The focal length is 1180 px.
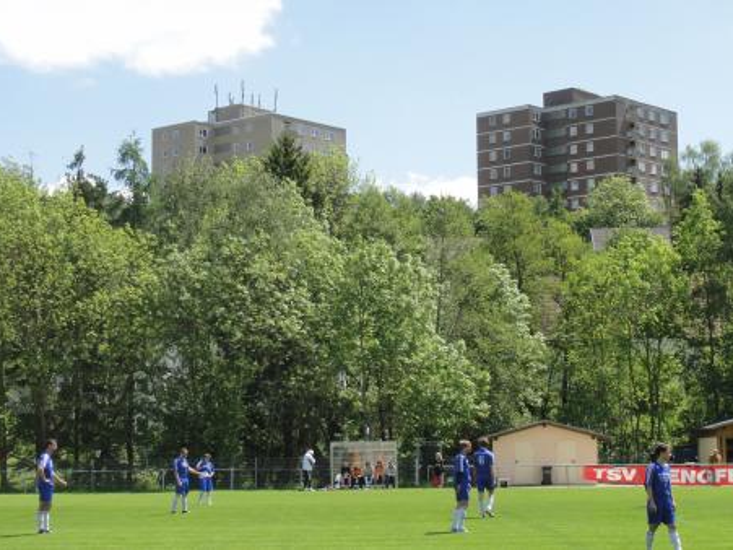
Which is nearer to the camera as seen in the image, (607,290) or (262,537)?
(262,537)

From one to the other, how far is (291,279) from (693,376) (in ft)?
93.6

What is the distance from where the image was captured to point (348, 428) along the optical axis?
70952 mm

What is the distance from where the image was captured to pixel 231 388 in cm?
6671

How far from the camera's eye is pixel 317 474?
65.4m

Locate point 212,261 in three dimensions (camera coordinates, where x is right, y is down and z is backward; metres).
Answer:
(-8.90, -0.80, -68.22)

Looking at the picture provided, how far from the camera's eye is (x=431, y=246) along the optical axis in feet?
260

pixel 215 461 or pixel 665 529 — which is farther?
pixel 215 461

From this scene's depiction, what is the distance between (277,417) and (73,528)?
41399mm

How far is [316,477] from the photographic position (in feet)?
213

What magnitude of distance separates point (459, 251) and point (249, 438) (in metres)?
19.6

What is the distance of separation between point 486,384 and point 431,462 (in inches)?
227

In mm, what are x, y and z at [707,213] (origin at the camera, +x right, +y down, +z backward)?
(22590, -4034, -78021)

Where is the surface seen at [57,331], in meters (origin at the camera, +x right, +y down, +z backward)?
(-17.37, 3.15, -66.68)

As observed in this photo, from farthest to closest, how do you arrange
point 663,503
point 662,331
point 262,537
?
point 662,331
point 262,537
point 663,503

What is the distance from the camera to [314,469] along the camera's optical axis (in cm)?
6503

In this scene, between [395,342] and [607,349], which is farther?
[607,349]

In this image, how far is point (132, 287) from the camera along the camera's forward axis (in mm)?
68706

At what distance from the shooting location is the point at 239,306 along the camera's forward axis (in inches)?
2633

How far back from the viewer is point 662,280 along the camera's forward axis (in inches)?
3085

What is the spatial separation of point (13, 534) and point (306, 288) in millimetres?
42265

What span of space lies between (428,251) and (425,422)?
51.3 ft

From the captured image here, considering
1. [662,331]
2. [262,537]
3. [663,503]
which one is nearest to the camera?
[663,503]
